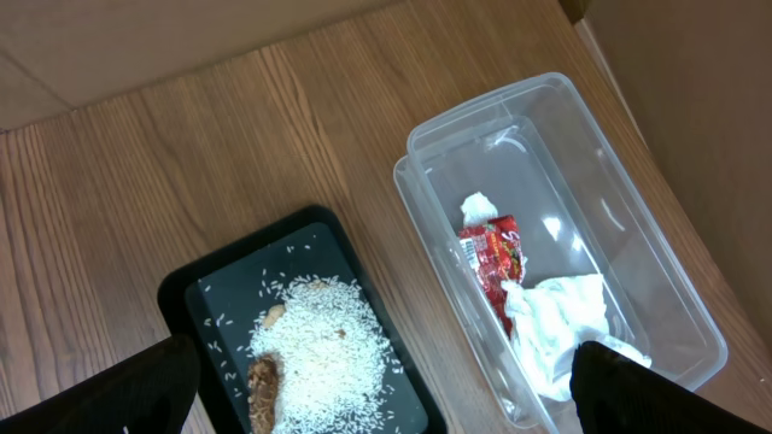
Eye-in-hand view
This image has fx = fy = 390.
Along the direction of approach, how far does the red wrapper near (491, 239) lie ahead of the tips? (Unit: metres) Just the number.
0.287
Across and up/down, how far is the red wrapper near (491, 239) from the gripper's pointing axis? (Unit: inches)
right 4.3, down 5.0
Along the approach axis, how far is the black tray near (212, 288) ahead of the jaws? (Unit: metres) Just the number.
0.257
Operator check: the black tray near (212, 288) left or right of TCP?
left
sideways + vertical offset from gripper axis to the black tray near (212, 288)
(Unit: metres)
left 0.179, down 0.169
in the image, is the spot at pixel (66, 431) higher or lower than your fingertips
lower
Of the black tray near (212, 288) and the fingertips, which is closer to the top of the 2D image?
the black tray near (212, 288)
